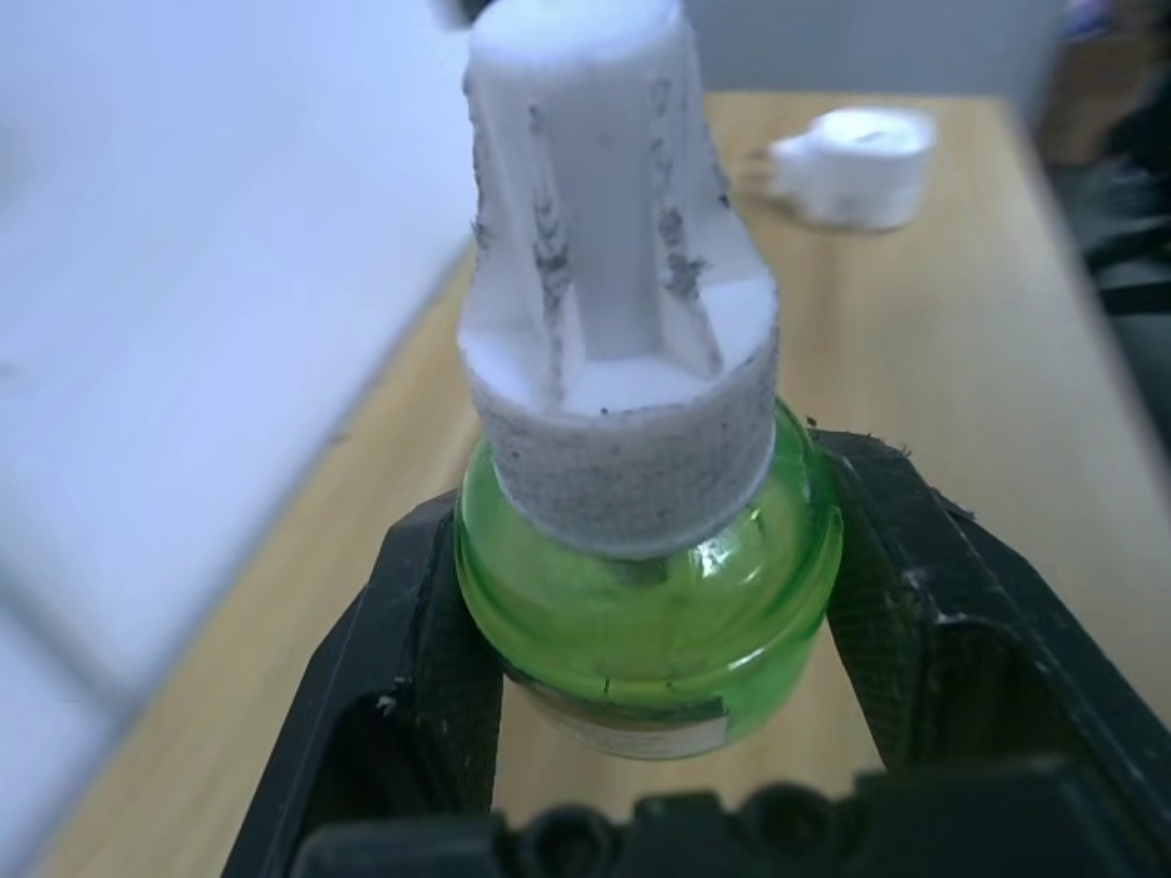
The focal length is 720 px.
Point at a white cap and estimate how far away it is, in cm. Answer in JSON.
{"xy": [632, 438], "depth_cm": 5.6}
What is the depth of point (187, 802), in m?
0.21
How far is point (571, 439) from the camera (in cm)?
5.7
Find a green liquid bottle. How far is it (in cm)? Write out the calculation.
Location: (661, 657)
Edge pixels: (473, 615), (837, 565)
Size in pixels = √((837 − 473)² + (615 − 565)²) = 367 px
Actual size ≈ 3.7 cm
Distance from the camera = focal length × actual size / size in pixels = 720 × 3.7 / 367 = 7.3 cm
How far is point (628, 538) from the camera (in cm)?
6.2
